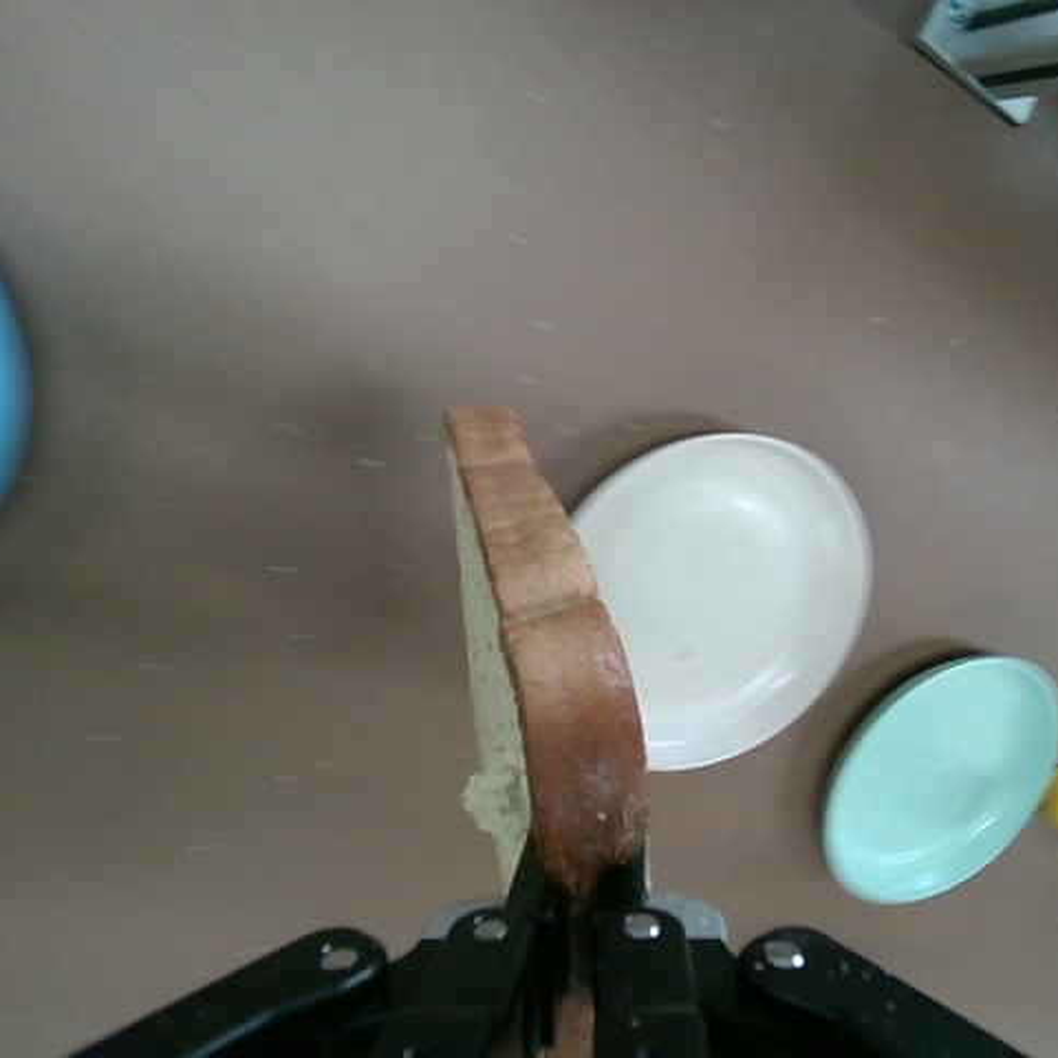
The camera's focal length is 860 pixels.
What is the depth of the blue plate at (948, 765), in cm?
61.1
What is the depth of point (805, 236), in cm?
44.0
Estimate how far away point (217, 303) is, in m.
0.35
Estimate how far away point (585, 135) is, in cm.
38.1
